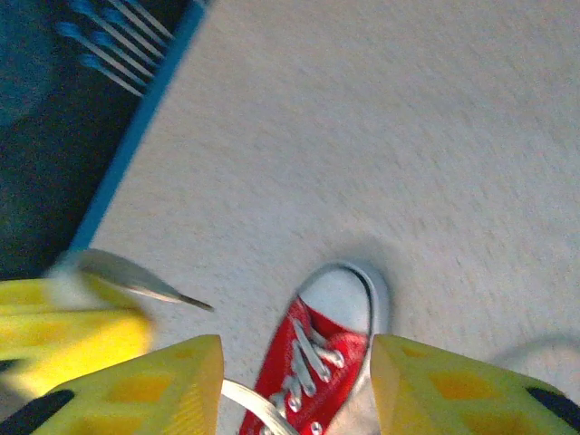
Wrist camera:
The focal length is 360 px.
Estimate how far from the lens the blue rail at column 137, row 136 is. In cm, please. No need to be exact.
~56 centimetres.

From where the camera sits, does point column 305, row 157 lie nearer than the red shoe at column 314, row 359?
No.

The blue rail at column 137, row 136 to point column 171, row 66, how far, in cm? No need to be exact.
~13 centimetres.

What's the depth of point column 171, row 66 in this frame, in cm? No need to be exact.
~58 centimetres.

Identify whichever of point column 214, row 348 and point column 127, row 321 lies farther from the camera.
Point column 127, row 321.

